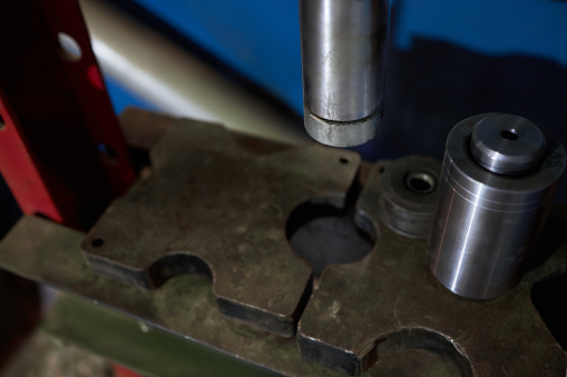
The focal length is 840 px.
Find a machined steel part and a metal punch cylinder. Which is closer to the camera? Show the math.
Machined steel part: at (221, 221), depth ≈ 49.4 cm
Metal punch cylinder: at (491, 202), depth ≈ 40.0 cm
Compare the depths: 40.0 < 49.4
Closer: metal punch cylinder
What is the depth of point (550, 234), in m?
0.476
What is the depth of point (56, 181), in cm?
51.7
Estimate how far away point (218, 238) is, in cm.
48.5
